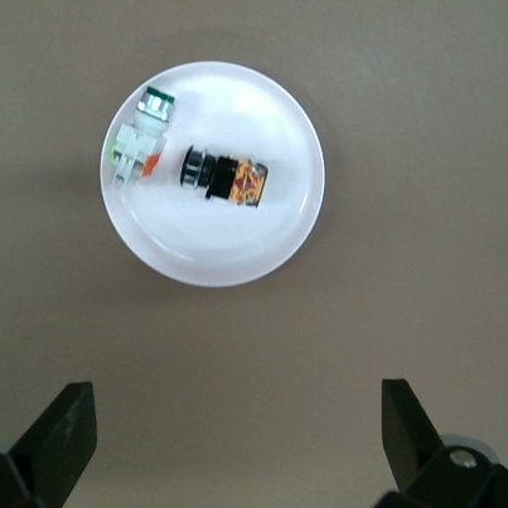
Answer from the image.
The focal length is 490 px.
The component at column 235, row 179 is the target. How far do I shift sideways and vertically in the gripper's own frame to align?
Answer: 15 mm to the left, 59 mm up.
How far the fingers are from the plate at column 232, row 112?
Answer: Approximately 279 mm.
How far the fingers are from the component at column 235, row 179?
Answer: Approximately 240 mm.
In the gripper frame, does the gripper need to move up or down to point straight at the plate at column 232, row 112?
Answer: Up.
